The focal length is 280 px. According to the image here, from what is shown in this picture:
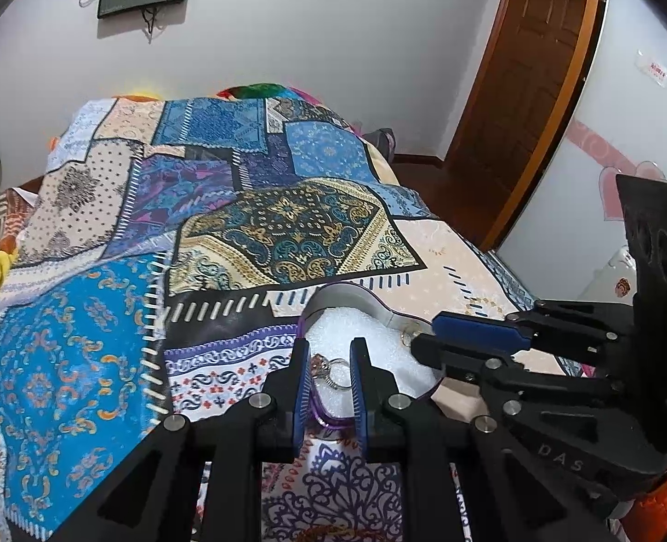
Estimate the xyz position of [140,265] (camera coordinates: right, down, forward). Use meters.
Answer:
(-0.174, -0.006, 0.213)

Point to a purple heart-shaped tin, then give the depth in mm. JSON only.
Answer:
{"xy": [346, 297], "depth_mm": 196}

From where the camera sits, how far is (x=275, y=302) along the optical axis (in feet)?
0.688

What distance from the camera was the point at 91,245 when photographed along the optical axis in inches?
11.43

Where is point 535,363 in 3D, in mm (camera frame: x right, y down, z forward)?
(191, 86, 206)

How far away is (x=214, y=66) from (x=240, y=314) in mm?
1341

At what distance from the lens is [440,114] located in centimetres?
178.4

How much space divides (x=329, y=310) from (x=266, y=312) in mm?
47

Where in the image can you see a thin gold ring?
(408, 336)

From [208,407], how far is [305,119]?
0.661 meters

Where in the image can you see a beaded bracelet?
(346, 541)

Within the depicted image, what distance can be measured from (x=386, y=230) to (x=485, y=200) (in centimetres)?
180.0

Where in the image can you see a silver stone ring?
(332, 375)

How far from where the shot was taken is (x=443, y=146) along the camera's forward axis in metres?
2.028

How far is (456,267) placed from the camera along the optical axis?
286 mm

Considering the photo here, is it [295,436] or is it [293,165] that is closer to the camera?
[295,436]

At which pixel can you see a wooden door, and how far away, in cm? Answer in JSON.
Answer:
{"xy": [525, 94], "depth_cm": 122.2}

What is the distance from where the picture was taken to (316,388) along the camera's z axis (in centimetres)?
13.7

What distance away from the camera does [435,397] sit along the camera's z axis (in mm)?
175

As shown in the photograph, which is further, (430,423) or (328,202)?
(328,202)

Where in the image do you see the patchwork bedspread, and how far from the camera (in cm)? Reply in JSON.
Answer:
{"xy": [286, 228], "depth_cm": 25.4}

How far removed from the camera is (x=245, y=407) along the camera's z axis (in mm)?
74

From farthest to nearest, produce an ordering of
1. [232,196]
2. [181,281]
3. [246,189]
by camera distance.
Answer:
1. [246,189]
2. [232,196]
3. [181,281]
